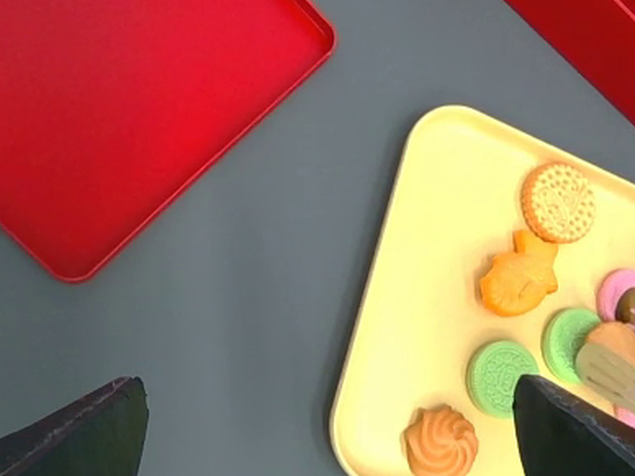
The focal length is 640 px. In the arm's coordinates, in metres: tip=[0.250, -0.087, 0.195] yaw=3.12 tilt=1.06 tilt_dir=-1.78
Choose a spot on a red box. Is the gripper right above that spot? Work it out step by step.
Red box: at (604, 26)
Spot straight below the gripper: (219, 404)
Error right in the picture ≈ 0.205 m
Error up in the picture ≈ 0.212 m
Picture right, in the arm's axes = (cos(yaw), sin(yaw)) = (cos(3.12), sin(3.12)) = (-1.000, 0.022)
Picture up, in the arm's axes = (-sin(yaw), cos(yaw)) = (-0.022, -1.000)
Move = error right * picture right + error up * picture up = 0.205 * (-1.000, 0.022) + 0.212 * (-0.022, -1.000) = (-0.210, -0.207) m
Goal = tip + move = (0.250, -0.087) + (-0.210, -0.207) = (0.040, -0.294) m
Distance to move = sqrt((-0.210)^2 + (-0.207)^2) = 0.295 m
Lined up (within 0.02 m)? 0.295 >= 0.02, so no
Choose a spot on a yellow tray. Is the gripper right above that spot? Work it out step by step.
Yellow tray: at (455, 215)
Spot straight below the gripper: (219, 404)
Error right in the picture ≈ 0.132 m
Error up in the picture ≈ 0.108 m
Picture right, in the arm's axes = (cos(yaw), sin(yaw)) = (cos(3.12), sin(3.12)) = (-1.000, 0.022)
Picture up, in the arm's axes = (-sin(yaw), cos(yaw)) = (-0.022, -1.000)
Move = error right * picture right + error up * picture up = 0.132 * (-1.000, 0.022) + 0.108 * (-0.022, -1.000) = (-0.134, -0.105) m
Goal = tip + move = (0.250, -0.087) + (-0.134, -0.105) = (0.116, -0.192) m
Distance to move = sqrt((-0.134)^2 + (-0.105)^2) = 0.170 m
Lined up (within 0.02 m)? 0.170 >= 0.02, so no
